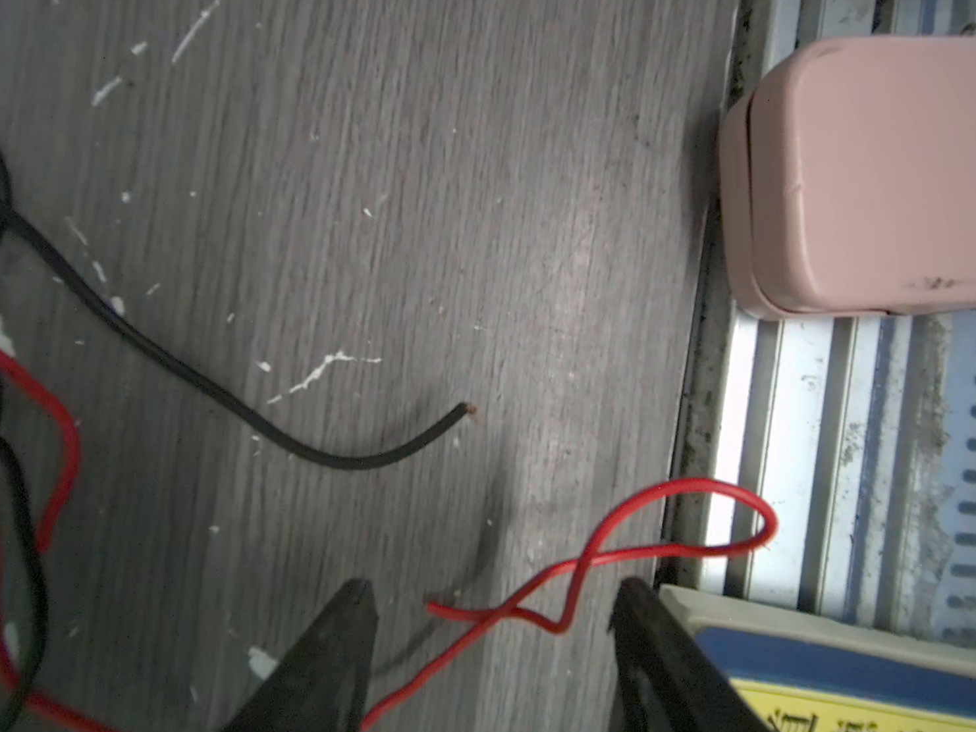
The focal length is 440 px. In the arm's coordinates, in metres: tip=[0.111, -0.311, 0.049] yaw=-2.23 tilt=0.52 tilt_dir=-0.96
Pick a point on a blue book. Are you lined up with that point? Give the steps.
Blue book: pixel (868, 696)
Where the gripper would land: (465, 541)
Gap right in the image ≈ 0.120 m
Gap up in the image ≈ -0.044 m
Image right, in the arm's axes = (cos(yaw), sin(yaw)) = (cos(-2.23), sin(-2.23)) = (-0.612, -0.790)
Image up, in the arm's axes = (-sin(yaw), cos(yaw)) = (0.790, -0.612)
Move = gap right * image right + gap up * image up = 0.120 * (-0.612, -0.790) + (-0.044) * (0.790, -0.612) = (-0.108, -0.068) m
Target = tip + move = (0.111, -0.311) + (-0.108, -0.068) = (0.003, -0.379) m
Length of the move = sqrt((-0.108)^2 + (-0.068)^2) = 0.128 m
Lined up (within 0.02 m)? 0.128 >= 0.02, so no
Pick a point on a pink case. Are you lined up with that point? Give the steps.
Pink case: pixel (922, 175)
Where the gripper would land: (465, 541)
Gap right in the image ≈ 0.126 m
Gap up in the image ≈ 0.100 m
Image right, in the arm's axes = (cos(yaw), sin(yaw)) = (cos(-2.23), sin(-2.23)) = (-0.612, -0.790)
Image up, in the arm's axes = (-sin(yaw), cos(yaw)) = (0.790, -0.612)
Move = gap right * image right + gap up * image up = 0.126 * (-0.612, -0.790) + 0.100 * (0.790, -0.612) = (0.002, -0.161) m
Target = tip + move = (0.111, -0.311) + (0.002, -0.161) = (0.113, -0.472) m
Length of the move = sqrt(0.002^2 + (-0.161)^2) = 0.161 m
Lined up (within 0.02 m)? 0.161 >= 0.02, so no
